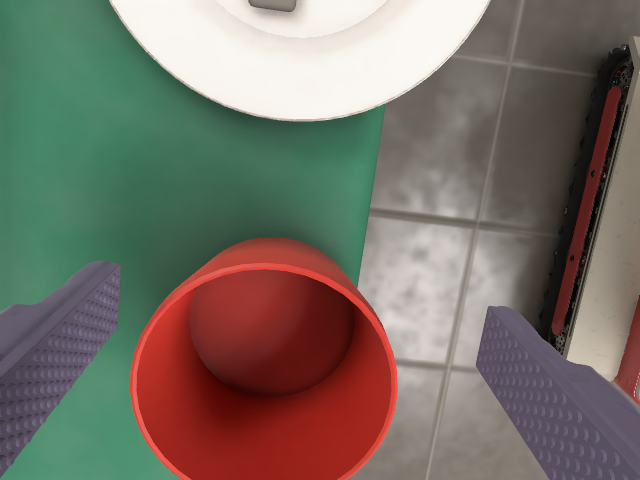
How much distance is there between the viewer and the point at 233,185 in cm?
29.6

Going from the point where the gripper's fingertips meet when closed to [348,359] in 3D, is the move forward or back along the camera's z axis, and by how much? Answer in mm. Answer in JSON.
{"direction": "forward", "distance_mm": 105}

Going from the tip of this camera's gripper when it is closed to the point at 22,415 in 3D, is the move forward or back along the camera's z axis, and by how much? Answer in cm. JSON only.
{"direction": "back", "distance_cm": 7.5}

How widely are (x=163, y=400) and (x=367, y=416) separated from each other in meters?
0.093

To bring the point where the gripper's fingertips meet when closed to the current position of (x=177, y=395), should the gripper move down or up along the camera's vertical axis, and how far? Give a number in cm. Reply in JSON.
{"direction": "down", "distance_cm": 4.7}

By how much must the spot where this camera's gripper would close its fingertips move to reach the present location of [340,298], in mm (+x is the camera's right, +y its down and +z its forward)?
(17, 4, 103)

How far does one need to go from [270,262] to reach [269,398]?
0.402 ft

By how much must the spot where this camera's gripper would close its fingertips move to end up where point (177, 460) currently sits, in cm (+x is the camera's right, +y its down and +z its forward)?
(-5.6, 6.8, 4.5)

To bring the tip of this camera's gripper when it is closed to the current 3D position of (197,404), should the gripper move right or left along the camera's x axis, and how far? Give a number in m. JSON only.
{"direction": "left", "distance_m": 0.055}

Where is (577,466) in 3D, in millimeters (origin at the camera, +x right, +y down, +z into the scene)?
(61, 53, 137)

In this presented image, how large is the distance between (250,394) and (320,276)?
0.404ft

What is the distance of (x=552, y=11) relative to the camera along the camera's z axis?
1.024m

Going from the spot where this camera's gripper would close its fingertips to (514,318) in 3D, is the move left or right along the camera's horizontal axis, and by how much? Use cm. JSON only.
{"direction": "right", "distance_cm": 7.1}

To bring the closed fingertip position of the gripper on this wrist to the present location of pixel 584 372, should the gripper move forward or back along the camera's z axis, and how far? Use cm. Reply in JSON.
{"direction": "back", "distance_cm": 4.7}

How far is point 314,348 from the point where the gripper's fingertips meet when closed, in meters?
0.114

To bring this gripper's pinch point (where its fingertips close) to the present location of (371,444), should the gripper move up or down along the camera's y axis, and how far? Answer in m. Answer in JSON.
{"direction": "down", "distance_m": 0.061}

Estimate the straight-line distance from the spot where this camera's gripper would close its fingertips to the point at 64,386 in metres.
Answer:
0.082

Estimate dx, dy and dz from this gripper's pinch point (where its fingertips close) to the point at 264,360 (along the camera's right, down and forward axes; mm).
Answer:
(-25, 39, 110)

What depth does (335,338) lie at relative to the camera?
0.315m

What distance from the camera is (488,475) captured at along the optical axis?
1.252 m
